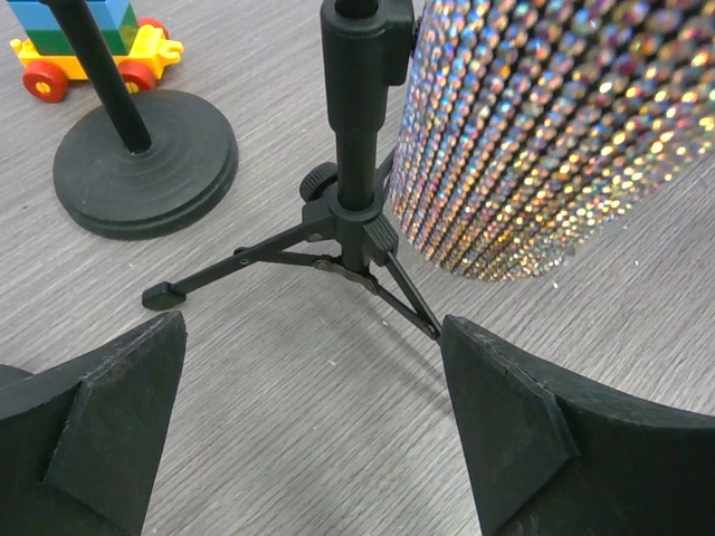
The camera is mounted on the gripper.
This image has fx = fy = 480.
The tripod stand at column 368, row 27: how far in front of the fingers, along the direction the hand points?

Approximately 4.6 centimeters.

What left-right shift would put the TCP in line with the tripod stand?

Right: 1.6 centimeters.

